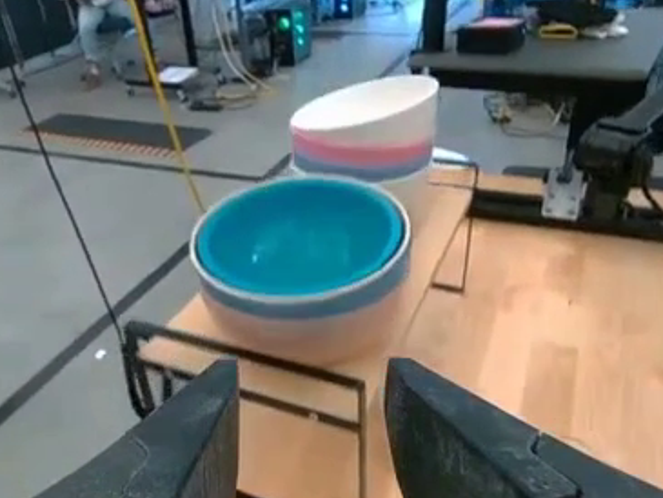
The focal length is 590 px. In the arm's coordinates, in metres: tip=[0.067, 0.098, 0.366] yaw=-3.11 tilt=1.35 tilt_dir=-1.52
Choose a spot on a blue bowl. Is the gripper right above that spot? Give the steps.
Blue bowl: pixel (304, 235)
Spot straight below the gripper: below the image
Offset right in the image ≈ 0.003 m
Offset up in the image ≈ 0.355 m
Image right, in the arm's axes = (cos(yaw), sin(yaw)) = (cos(-3.11), sin(-3.11)) = (-1.000, -0.032)
Image up, in the arm's axes = (-sin(yaw), cos(yaw)) = (0.032, -1.000)
Move = offset right × image right + offset up × image up = 0.003 × (-1.000, -0.032) + 0.355 × (0.032, -1.000) = (0.008, -0.355) m
Target = tip + move = (0.067, 0.098) + (0.008, -0.355) = (0.075, -0.257) m
Distance to move = √(0.008² + (-0.355)²) = 0.355 m
Lined up (within 0.02 m)? 0.355 ≥ 0.02, so no
